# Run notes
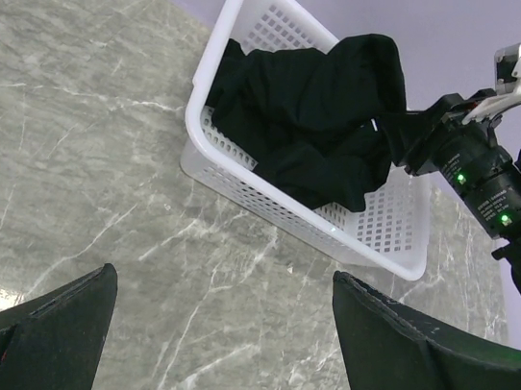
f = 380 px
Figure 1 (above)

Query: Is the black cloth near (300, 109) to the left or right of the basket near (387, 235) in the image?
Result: left
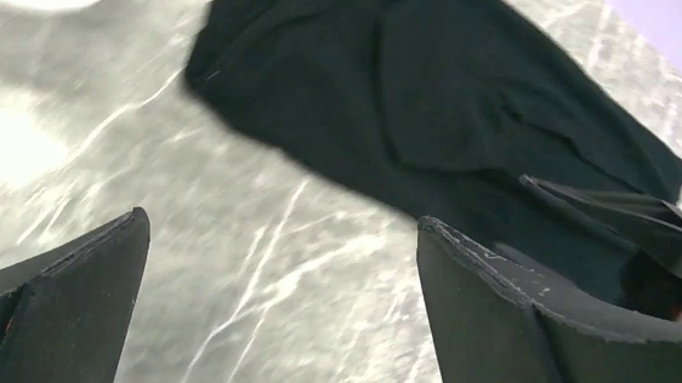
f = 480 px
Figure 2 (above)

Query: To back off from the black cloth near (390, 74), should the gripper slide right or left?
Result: left
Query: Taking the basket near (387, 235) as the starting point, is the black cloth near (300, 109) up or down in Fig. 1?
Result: up
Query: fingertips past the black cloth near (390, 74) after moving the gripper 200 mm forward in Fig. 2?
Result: no
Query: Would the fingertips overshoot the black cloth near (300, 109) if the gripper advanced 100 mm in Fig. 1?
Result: no
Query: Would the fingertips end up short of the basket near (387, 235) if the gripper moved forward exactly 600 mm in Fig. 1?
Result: no
